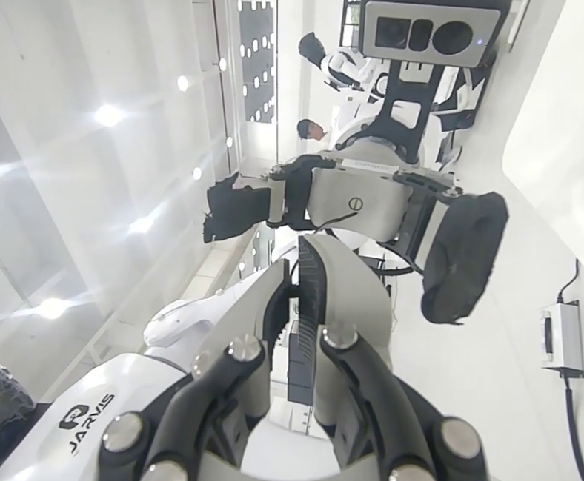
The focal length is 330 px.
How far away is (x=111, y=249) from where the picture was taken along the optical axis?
5330mm

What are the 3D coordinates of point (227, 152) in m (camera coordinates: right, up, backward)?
(-1.497, 2.013, -7.711)

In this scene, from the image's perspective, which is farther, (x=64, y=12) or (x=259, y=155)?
(x=259, y=155)

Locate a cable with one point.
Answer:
[571, 414]

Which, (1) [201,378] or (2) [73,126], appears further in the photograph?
(2) [73,126]

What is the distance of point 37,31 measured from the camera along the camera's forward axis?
4090 millimetres

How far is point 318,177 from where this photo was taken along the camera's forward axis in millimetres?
201

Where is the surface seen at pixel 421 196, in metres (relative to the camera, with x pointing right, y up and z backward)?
(0.071, 0.024, -0.182)

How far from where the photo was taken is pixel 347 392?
0.081 m

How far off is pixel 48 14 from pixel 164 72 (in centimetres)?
180.2

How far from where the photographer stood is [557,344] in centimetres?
123.9

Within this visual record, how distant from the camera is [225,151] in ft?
25.106

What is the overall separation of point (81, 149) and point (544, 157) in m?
5.519

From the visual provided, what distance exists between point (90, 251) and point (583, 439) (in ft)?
18.622

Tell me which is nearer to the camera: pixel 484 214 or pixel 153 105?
pixel 484 214

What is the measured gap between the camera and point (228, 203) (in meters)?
0.165

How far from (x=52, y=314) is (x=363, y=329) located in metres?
5.863

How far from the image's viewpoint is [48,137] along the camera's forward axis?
4322 millimetres
